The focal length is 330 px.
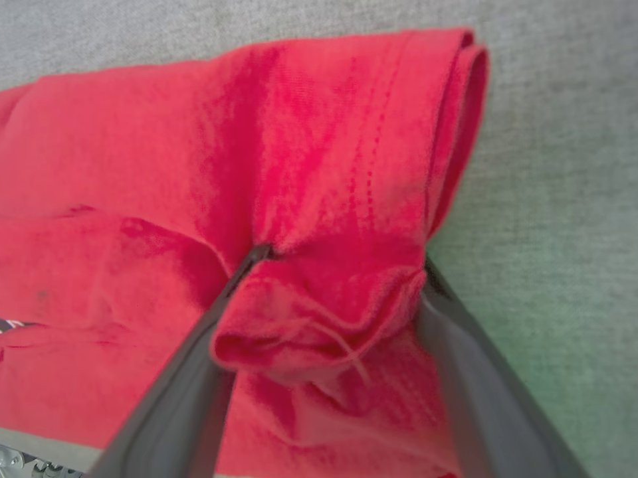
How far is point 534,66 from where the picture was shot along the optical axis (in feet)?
0.24

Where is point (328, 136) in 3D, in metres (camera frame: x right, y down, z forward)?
(0.003, -0.027, 0.084)

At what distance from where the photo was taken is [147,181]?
0.10 m

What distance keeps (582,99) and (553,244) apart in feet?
0.12

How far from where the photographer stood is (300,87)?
85 mm

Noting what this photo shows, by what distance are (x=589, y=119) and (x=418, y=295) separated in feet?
0.19

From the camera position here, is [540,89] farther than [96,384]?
No

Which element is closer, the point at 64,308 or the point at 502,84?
the point at 502,84

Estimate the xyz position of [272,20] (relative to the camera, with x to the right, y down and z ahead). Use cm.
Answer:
(-1.3, -6.3, 9.2)

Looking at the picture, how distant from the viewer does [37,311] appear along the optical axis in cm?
13.2

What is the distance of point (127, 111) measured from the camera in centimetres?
9.7

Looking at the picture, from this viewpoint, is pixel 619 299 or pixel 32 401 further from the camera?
pixel 32 401

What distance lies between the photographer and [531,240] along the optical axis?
8.0 centimetres

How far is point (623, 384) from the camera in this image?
0.260ft

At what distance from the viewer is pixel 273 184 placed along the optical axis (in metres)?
0.09

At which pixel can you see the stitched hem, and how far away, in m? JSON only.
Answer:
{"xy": [466, 99], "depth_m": 0.075}

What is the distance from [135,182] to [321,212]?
58 millimetres

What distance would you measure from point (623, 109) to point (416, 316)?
0.227ft
